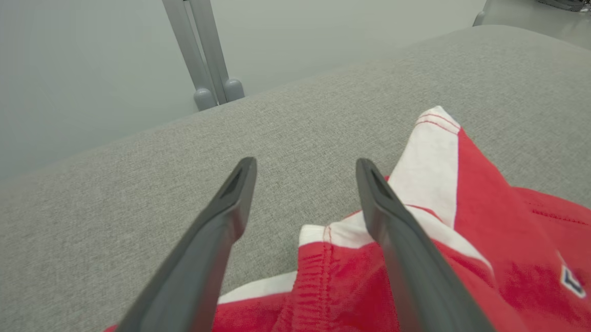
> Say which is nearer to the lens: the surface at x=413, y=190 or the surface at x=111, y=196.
Pretty sure it's the surface at x=413, y=190.
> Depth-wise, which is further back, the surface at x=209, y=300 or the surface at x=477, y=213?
The surface at x=477, y=213 is farther.
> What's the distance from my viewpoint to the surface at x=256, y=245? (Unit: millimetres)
Around 158 millimetres.
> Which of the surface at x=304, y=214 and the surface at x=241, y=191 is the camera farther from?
Probably the surface at x=304, y=214.
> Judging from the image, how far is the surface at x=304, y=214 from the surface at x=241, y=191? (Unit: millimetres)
That's roughly 92 millimetres.
